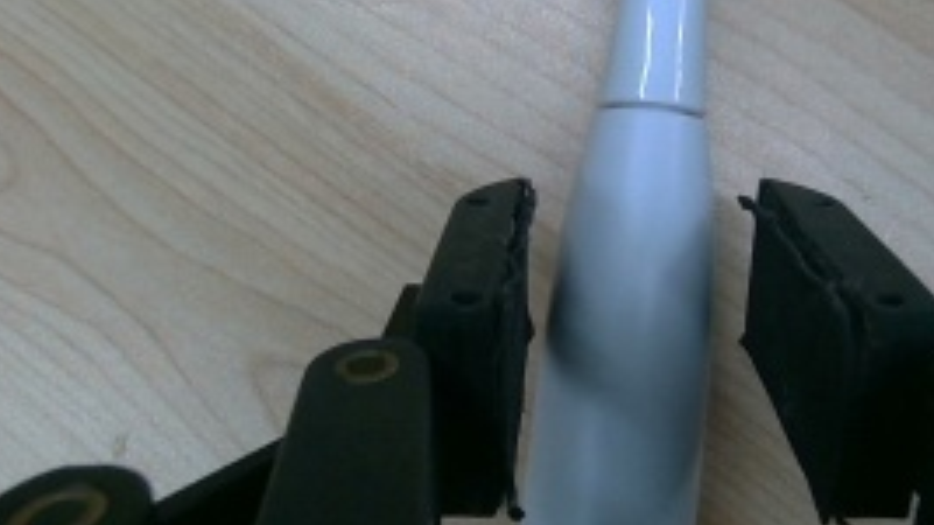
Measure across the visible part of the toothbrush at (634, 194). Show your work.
Real size: about 1.8 cm
Endpoints: (574, 188), (713, 203)
Apparent size = sqrt((713 - 574)^2 + (203 - 188)^2) = 140 px
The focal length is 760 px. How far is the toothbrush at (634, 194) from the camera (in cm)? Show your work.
Depth = focal length * real size / apparent size = 760 * 1.8 / 140 = 9.8 cm
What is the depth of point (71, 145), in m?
0.13
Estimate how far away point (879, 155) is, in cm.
12.2
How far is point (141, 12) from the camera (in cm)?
13.0
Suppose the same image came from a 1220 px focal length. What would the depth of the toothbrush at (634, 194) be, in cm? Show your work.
Depth = focal length * real size / apparent size = 1220 * 1.8 / 140 = 15.7 cm
